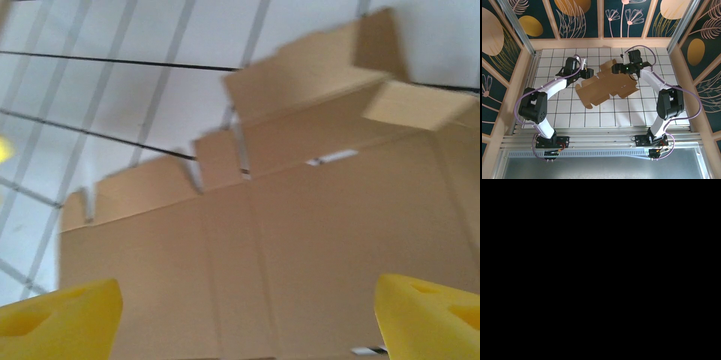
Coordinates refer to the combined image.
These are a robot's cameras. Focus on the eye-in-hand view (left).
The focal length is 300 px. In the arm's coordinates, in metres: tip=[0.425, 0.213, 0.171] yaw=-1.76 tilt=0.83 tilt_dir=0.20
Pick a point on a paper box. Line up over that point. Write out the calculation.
Paper box: at (300, 226)
Spot straight below the gripper: (322, 278)
Error right in the image ≈ -0.013 m
Error up in the image ≈ 0.042 m
Image right, in the arm's axes = (cos(yaw), sin(yaw)) = (cos(-1.76), sin(-1.76)) = (-0.188, -0.982)
Image up, in the arm's axes = (-sin(yaw), cos(yaw)) = (0.982, -0.188)
Move = error right × image right + error up × image up = -0.013 × (-0.188, -0.982) + 0.042 × (0.982, -0.188) = (0.044, 0.005) m
Goal = tip + move = (0.425, 0.213) + (0.044, 0.005) = (0.469, 0.218) m
Distance to move = √(0.044² + 0.005²) = 0.044 m
Lined up already (within 0.02 m)? 0.044 ≥ 0.02, so no
